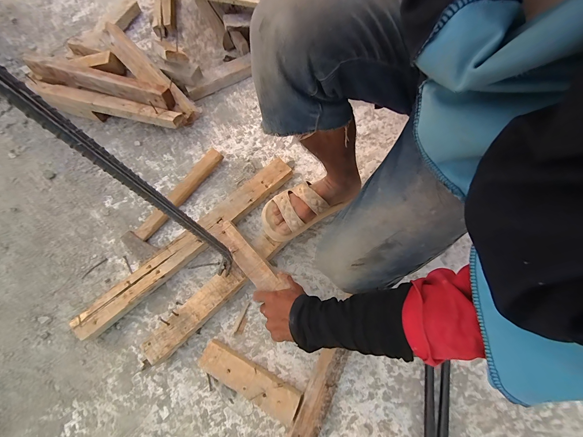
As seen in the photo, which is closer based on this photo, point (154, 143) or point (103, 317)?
point (103, 317)

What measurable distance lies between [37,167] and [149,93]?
1.368 ft

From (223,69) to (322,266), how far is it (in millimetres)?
713

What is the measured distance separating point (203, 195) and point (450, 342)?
0.616 metres

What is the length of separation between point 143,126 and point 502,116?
0.877 m

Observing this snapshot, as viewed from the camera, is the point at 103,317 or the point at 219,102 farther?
the point at 219,102

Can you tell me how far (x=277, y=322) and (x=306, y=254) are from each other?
21.0 centimetres

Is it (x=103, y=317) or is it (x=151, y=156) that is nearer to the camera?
(x=103, y=317)

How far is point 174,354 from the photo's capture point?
0.557 metres

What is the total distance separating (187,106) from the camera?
28.51 inches

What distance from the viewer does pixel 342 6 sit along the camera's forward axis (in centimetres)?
24.7

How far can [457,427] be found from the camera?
0.489 metres

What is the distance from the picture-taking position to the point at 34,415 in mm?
535

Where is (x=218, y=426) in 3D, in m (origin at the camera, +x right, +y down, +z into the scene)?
(-0.148, 0.417, 0.513)

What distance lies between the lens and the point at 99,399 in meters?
0.537

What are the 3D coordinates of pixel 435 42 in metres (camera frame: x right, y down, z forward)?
(0.078, -0.095, 0.139)

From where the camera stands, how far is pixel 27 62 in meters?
0.716

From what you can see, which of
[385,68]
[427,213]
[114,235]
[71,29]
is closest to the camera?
[385,68]

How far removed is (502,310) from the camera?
15.8 centimetres

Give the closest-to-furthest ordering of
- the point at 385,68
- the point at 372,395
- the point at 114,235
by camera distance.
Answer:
the point at 385,68 → the point at 372,395 → the point at 114,235

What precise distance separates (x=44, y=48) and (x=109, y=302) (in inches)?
40.76

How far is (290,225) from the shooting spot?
56.7 centimetres

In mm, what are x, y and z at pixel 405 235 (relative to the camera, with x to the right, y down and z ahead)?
(164, 25, 370)
